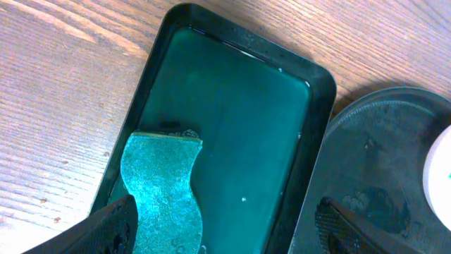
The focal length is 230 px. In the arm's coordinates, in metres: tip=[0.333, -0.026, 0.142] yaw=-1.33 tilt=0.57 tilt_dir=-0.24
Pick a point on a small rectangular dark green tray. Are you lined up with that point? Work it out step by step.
Small rectangular dark green tray: at (229, 87)
Going straight down, the gripper lands at: (188, 168)
Error right in the image: about 0.046 m
Error up in the image: about 0.083 m
Image right, in the arm's axes = (cos(yaw), sin(yaw)) = (cos(-1.33), sin(-1.33)) = (0.238, -0.971)
Image up, in the arm's axes = (-sin(yaw), cos(yaw)) = (0.971, 0.238)
Move = error right * image right + error up * image up = 0.046 * (0.238, -0.971) + 0.083 * (0.971, 0.238) = (0.092, -0.025) m
Goal = tip + move = (0.333, -0.026) + (0.092, -0.025) = (0.425, -0.051) m
Distance to move = sqrt(0.092^2 + (-0.025)^2) = 0.095 m
Lined up (within 0.02 m)? 0.095 >= 0.02, so no
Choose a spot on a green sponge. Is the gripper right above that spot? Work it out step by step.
Green sponge: at (158, 156)
Going straight down, the gripper lands at: (188, 168)
Error right in the image: about -0.027 m
Error up in the image: about 0.011 m
Image right, in the arm's axes = (cos(yaw), sin(yaw)) = (cos(-1.33), sin(-1.33)) = (0.238, -0.971)
Image up, in the arm's axes = (-sin(yaw), cos(yaw)) = (0.971, 0.238)
Move = error right * image right + error up * image up = -0.027 * (0.238, -0.971) + 0.011 * (0.971, 0.238) = (0.004, 0.029) m
Goal = tip + move = (0.333, -0.026) + (0.004, 0.029) = (0.337, 0.003) m
Distance to move = sqrt(0.004^2 + 0.029^2) = 0.029 m
Lined up (within 0.02 m)? 0.029 >= 0.02, so no
